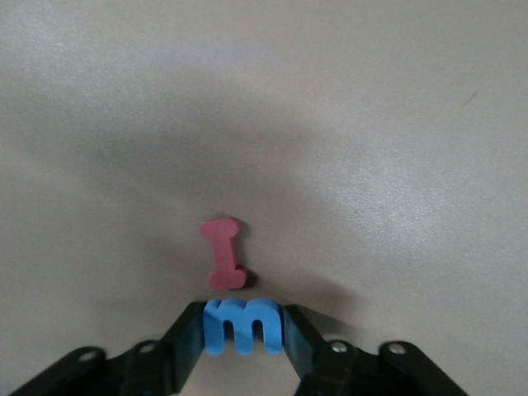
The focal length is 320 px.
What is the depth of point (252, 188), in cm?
13.9
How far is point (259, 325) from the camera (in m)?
0.15
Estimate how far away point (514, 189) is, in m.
0.13
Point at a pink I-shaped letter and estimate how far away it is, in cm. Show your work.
Position in the image: (229, 275)
Edges: (218, 219), (230, 288)
Size in the image = √((230 - 218)² + (288 - 219)²) = 70 px
Actual size ≈ 3.0 cm
Depth = focal length × actual size / size in the image = 320 × 3.0 / 70 = 13.7 cm
